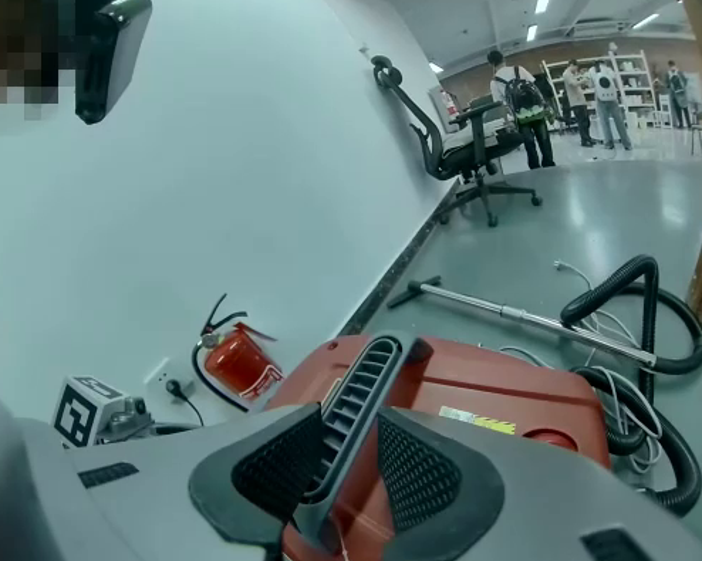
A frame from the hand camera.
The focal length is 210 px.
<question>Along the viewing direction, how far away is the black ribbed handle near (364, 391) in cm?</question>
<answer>10.9 centimetres</answer>
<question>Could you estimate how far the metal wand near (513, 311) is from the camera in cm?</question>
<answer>52.0 centimetres</answer>
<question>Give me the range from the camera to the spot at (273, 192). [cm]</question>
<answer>63.9 centimetres</answer>
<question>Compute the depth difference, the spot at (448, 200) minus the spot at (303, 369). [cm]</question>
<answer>147.0 centimetres</answer>
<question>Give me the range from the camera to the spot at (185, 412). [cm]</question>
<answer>40.5 centimetres</answer>
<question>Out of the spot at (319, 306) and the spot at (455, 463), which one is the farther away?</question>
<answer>the spot at (319, 306)</answer>
